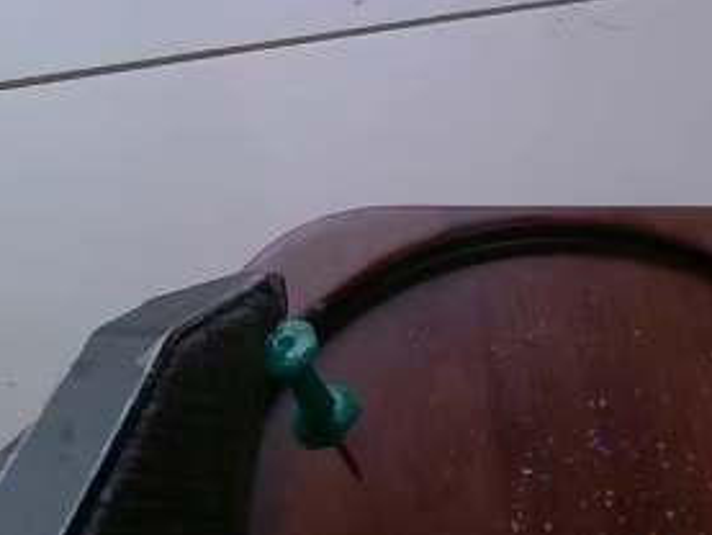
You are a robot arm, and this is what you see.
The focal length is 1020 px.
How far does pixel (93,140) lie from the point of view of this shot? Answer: The depth is 7 in.
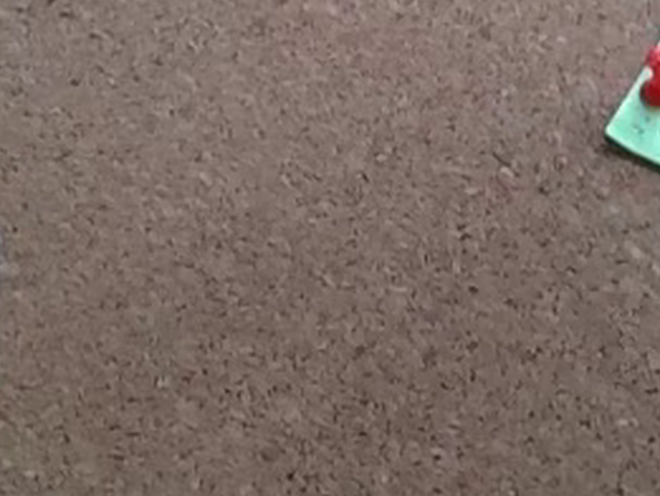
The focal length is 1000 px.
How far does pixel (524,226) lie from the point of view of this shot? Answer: The depth is 7 in.
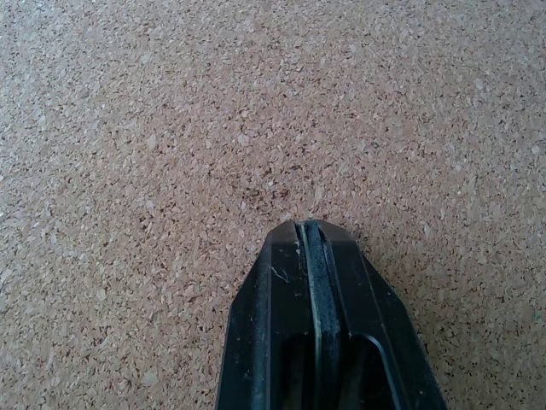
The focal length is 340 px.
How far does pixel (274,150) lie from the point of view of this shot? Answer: The depth is 5 in.
